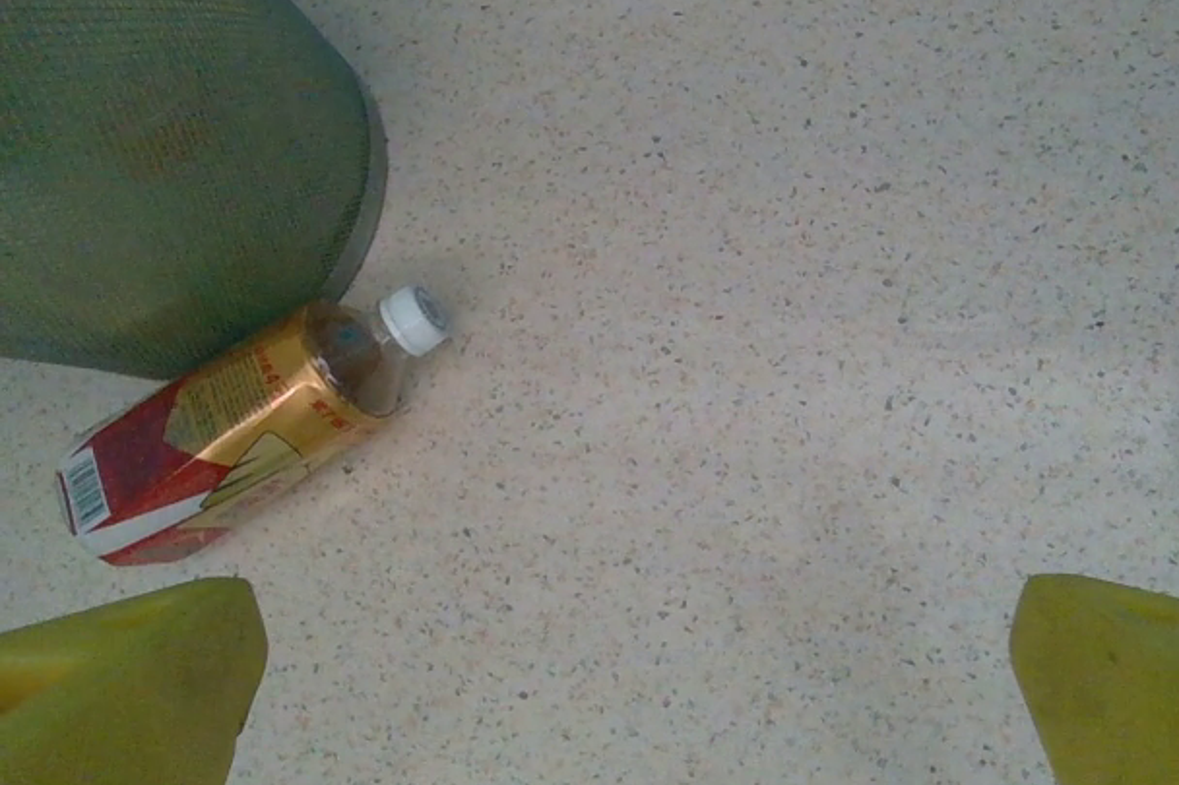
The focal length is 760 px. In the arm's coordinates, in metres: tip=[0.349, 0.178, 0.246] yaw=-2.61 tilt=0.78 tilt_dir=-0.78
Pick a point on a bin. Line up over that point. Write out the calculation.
Bin: pixel (175, 132)
Spot straight below the gripper: (775, 571)
Offset right in the image ≈ -0.190 m
Offset up in the image ≈ 0.152 m
Image right, in the arm's axes = (cos(yaw), sin(yaw)) = (cos(-2.61), sin(-2.61)) = (-0.862, -0.507)
Image up, in the arm's axes = (-sin(yaw), cos(yaw)) = (0.507, -0.862)
Move = offset right × image right + offset up × image up = -0.190 × (-0.862, -0.507) + 0.152 × (0.507, -0.862) = (0.241, -0.035) m
New position = tip + move = (0.349, 0.178) + (0.241, -0.035) = (0.590, 0.143) m
Distance to move = √(0.241² + (-0.035)²) = 0.244 m
Already lined up (within 0.02 m)? 0.244 ≥ 0.02, so no
